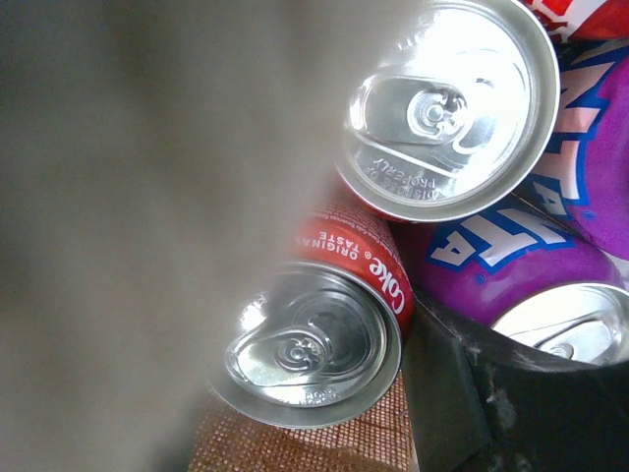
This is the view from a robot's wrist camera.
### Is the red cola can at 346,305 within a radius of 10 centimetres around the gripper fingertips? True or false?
True.

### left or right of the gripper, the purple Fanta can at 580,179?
In the photo, the purple Fanta can at 580,179 is found to the right of the gripper.

